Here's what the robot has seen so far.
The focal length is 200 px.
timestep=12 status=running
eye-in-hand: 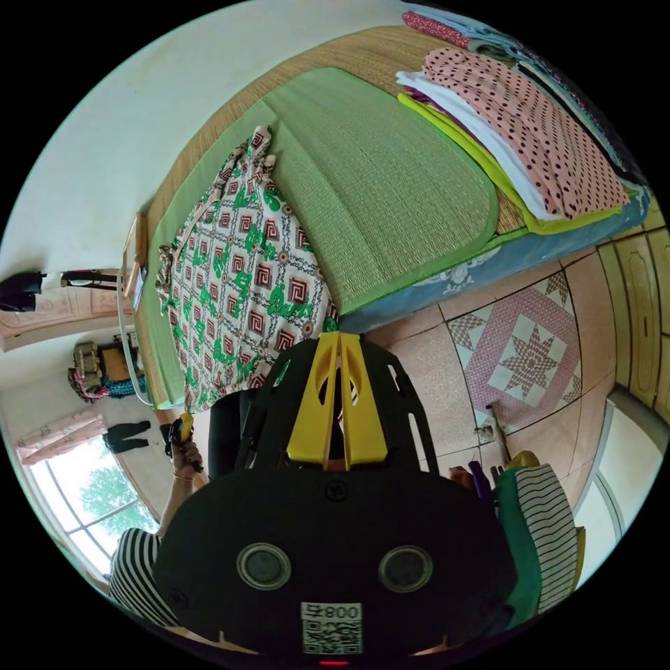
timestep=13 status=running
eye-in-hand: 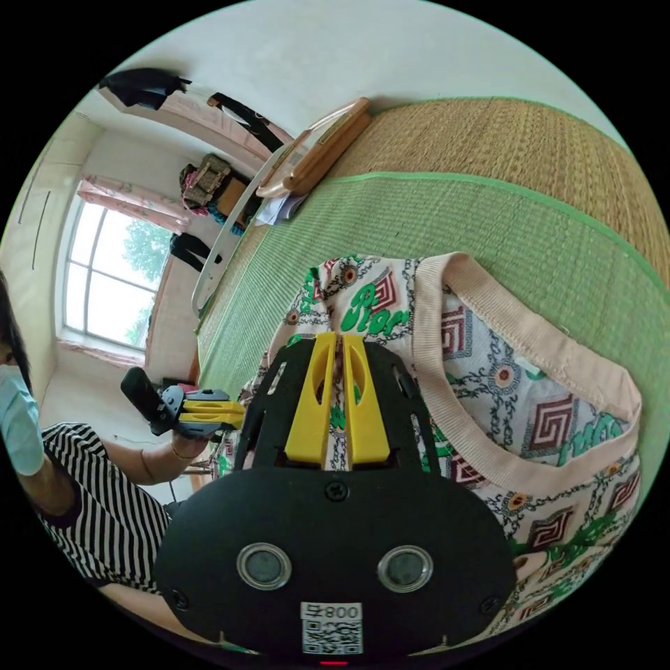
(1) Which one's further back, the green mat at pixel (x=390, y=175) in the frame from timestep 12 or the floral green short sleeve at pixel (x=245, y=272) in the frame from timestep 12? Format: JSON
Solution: {"result": "floral green short sleeve"}
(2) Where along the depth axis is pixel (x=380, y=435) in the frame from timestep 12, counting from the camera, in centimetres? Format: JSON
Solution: {"result_cm": 6.6}
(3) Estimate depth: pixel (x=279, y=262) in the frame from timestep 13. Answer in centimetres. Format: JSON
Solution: {"result_cm": 40.4}
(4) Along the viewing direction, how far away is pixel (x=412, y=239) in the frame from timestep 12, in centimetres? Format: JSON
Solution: {"result_cm": 24.8}
